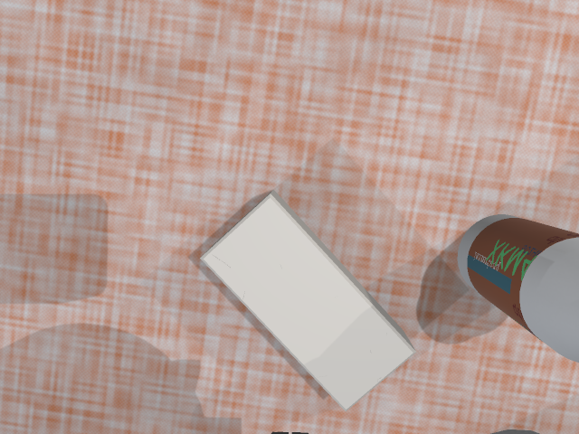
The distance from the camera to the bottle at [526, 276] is 0.181 m.
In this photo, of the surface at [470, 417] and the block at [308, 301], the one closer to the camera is the block at [308, 301].
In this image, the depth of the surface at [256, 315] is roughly 0.229 m.
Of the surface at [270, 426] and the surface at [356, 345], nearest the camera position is the surface at [356, 345].
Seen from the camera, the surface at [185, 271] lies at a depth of 0.259 m.
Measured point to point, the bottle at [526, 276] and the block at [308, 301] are 0.093 m apart.
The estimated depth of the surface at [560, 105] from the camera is 0.246 m.
